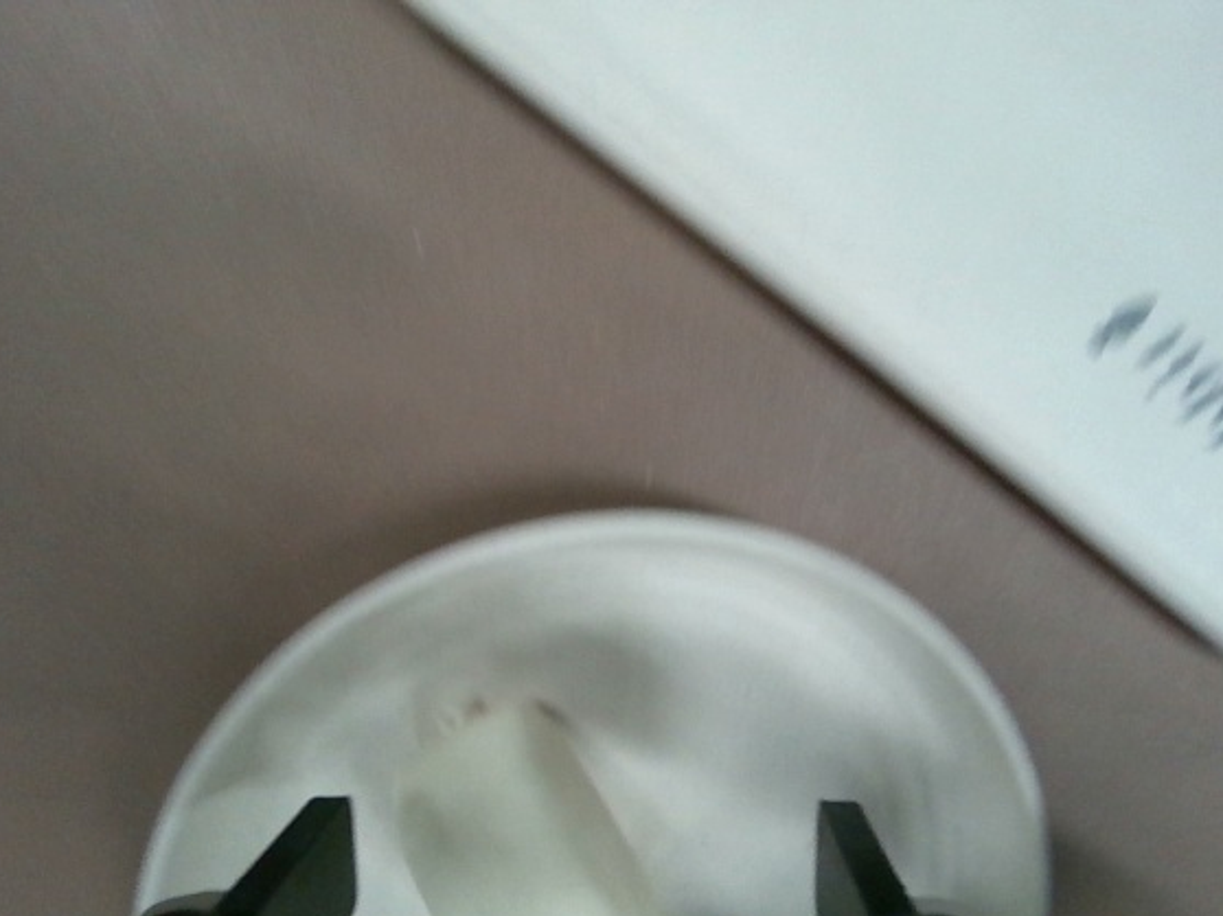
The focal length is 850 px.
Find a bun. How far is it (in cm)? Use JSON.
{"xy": [527, 866], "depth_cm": 16.5}
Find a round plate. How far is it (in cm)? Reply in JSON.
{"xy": [807, 682], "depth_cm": 19.4}
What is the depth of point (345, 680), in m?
0.175
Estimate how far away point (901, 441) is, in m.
0.192
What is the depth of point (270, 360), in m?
0.169
